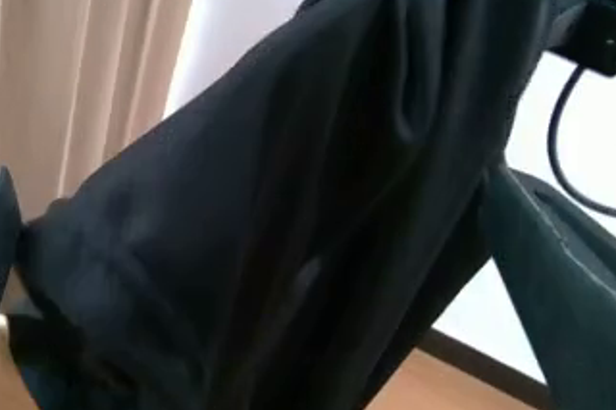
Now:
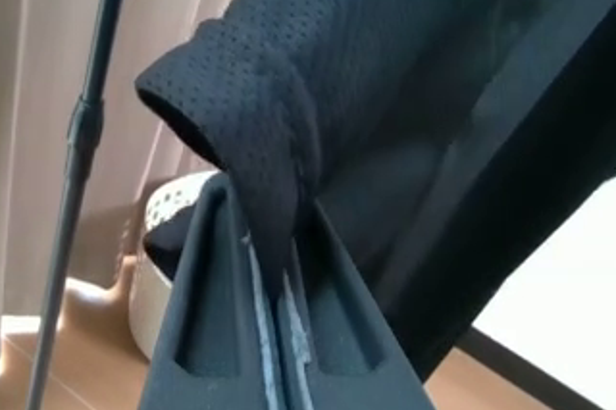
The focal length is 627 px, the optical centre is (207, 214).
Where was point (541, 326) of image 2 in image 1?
[469, 309]
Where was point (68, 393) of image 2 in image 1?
out of view
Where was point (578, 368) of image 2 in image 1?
[507, 346]
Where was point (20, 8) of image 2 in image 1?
out of view
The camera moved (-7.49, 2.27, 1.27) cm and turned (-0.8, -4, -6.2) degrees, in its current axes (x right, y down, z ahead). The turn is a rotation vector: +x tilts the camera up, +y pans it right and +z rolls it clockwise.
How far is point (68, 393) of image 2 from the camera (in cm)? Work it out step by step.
Match in image 1: out of view, so can't triangulate
Depth ~ 130.6 cm
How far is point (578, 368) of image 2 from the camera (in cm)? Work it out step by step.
Match in image 1: (507, 346)
Lens distortion: small
With the camera's turn undone = (507, 346) rotated by (0.8, 4, 6.2) degrees = (545, 377)
Shift in x = 545 - 578 = -33 px
Pixels from centre = 545 - 207 = 338 px
Depth = (focal length * move right - pixels from centre * move ahead) / shift = (627 * (-7.49) - 338 * 1.27) / (-33) = (-4696.23 - 429.26) / (-33) = -5125.49 / (-33) = 155.3 cm
